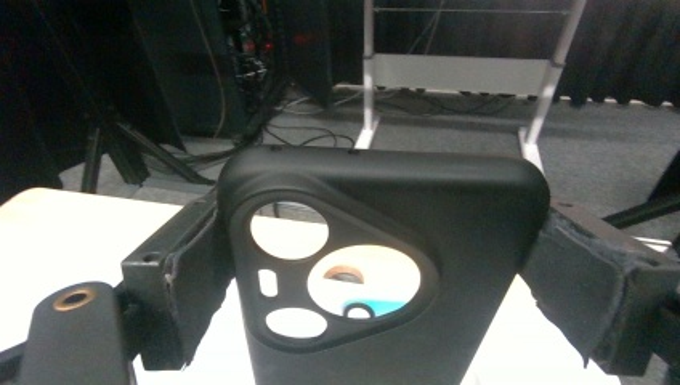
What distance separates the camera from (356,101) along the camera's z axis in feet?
6.694

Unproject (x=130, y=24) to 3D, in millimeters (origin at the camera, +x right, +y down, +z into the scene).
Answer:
(-722, -578, 1198)

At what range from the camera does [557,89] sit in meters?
1.903

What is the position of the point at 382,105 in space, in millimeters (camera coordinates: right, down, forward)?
(247, -495, 1993)

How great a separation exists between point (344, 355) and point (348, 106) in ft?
6.477

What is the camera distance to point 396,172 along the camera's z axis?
0.077 meters

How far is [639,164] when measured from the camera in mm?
1510

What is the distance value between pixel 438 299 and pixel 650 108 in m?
2.428

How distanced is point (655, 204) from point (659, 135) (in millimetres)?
911

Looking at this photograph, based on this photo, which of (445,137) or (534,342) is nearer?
(534,342)

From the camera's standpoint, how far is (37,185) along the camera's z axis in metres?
1.247

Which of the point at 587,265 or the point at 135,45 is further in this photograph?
the point at 135,45

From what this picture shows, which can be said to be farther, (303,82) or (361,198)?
(303,82)

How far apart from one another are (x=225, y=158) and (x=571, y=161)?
1.596 m

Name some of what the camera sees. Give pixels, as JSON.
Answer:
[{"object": "black phone case", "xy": [385, 265]}]

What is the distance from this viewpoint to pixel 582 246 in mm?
71

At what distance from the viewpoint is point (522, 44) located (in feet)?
5.511

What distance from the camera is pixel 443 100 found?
6.599 feet
